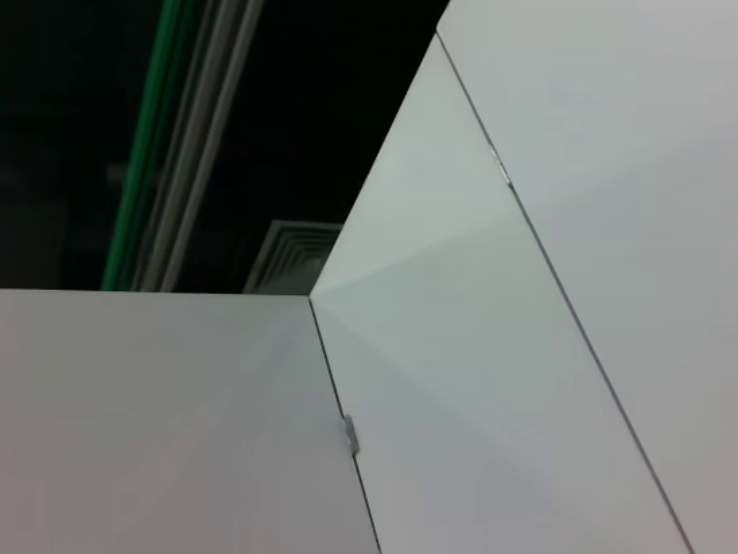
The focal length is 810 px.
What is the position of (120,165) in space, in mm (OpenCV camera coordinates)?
(-753, -339, 2521)

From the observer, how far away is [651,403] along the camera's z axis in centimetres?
50.6

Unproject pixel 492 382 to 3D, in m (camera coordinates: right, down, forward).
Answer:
(0.101, 0.086, 0.664)

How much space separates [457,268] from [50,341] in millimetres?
434

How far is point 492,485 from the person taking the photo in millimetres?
662

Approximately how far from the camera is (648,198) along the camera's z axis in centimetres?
51.5

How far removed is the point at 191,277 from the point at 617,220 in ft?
8.540

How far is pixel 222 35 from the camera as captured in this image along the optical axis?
2.174 meters

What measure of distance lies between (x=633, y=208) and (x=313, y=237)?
254.5 centimetres

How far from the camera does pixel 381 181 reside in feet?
2.839

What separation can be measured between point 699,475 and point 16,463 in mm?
590

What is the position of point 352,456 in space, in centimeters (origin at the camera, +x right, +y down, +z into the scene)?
(-1.9, 19.9, 90.5)

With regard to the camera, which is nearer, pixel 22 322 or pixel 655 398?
pixel 655 398

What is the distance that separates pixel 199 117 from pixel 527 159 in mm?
1853

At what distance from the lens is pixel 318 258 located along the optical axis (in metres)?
3.135

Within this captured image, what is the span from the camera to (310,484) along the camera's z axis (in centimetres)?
85.9

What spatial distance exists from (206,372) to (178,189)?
171.4 centimetres

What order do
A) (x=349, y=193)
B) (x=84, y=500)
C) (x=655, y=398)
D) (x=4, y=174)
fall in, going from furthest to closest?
(x=349, y=193) → (x=4, y=174) → (x=84, y=500) → (x=655, y=398)

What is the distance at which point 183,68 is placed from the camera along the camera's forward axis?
7.518 feet

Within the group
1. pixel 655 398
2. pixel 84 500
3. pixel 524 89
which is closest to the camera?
pixel 655 398

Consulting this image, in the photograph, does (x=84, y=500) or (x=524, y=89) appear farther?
(x=84, y=500)

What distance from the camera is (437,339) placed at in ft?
2.456

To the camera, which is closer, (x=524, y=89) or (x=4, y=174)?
(x=524, y=89)
